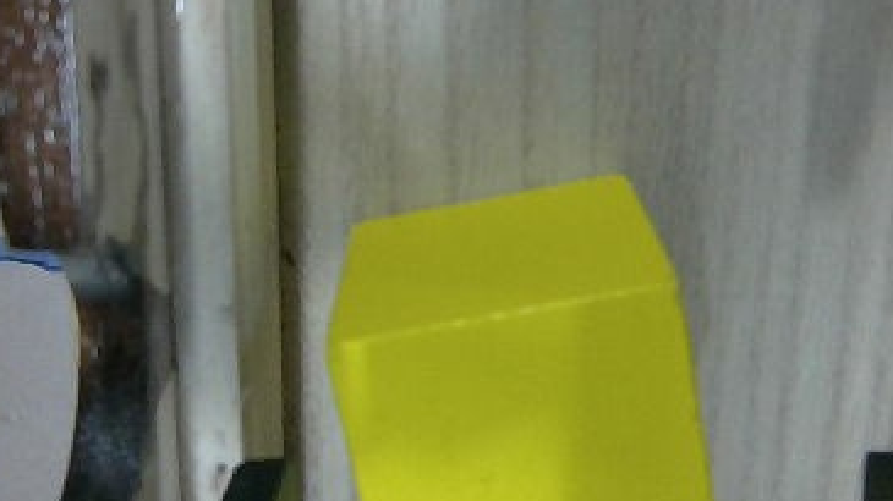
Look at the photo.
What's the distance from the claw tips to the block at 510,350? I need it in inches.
I'd put it at 1.0 in.
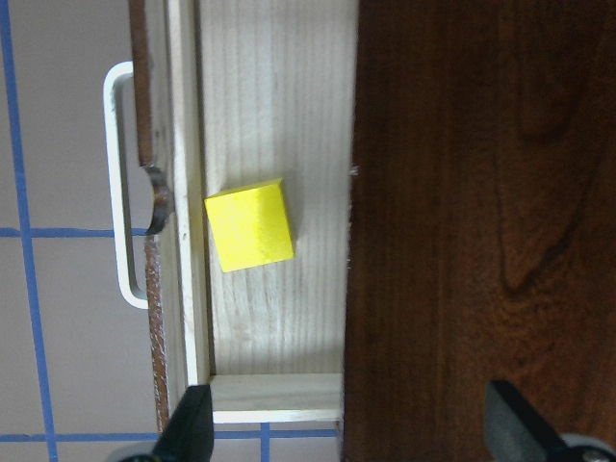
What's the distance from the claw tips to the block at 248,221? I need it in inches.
I'd put it at 6.0 in.
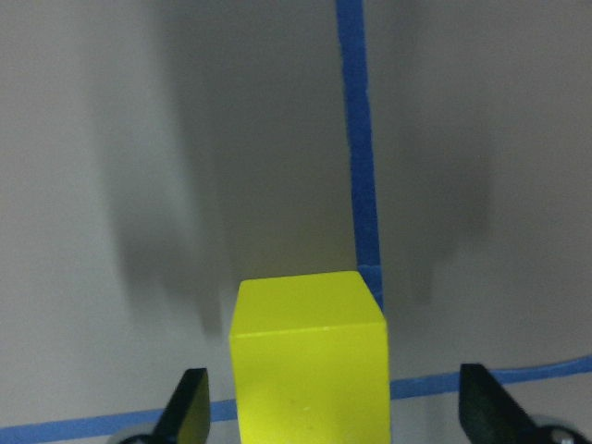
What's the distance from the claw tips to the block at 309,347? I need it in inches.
I'd put it at 1.3 in.
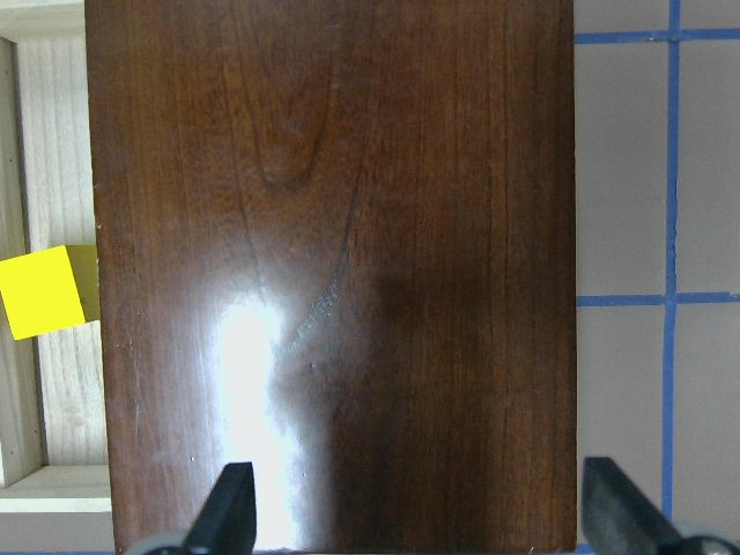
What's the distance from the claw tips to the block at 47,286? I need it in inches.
I'd put it at 11.0 in.
